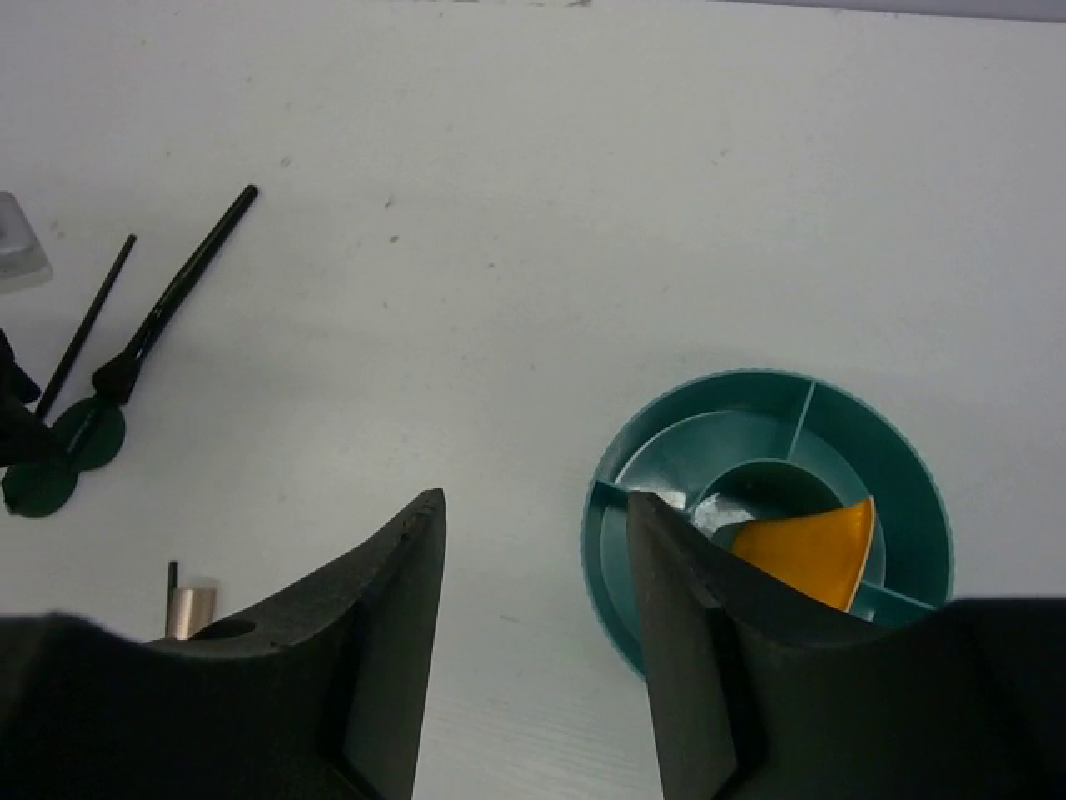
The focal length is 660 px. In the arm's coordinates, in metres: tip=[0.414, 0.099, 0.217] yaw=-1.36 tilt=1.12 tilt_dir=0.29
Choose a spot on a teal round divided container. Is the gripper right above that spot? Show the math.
Teal round divided container: pixel (735, 449)
Where the gripper would land: (587, 545)
Gap right in the picture ≈ 0.074 m
Gap up in the picture ≈ 0.053 m
Picture right, in the arm's axes = (cos(yaw), sin(yaw)) = (cos(-1.36), sin(-1.36)) = (0.209, -0.978)
Picture up, in the arm's axes = (-sin(yaw), cos(yaw)) = (0.978, 0.209)
Move = gap right * picture right + gap up * picture up = 0.074 * (0.209, -0.978) + 0.053 * (0.978, 0.209) = (0.067, -0.061) m
New position = tip + move = (0.414, 0.099) + (0.067, -0.061) = (0.481, 0.038) m
Length of the move = sqrt(0.067^2 + (-0.061)^2) = 0.091 m
Lined up (within 0.02 m)? 0.091 >= 0.02, so no
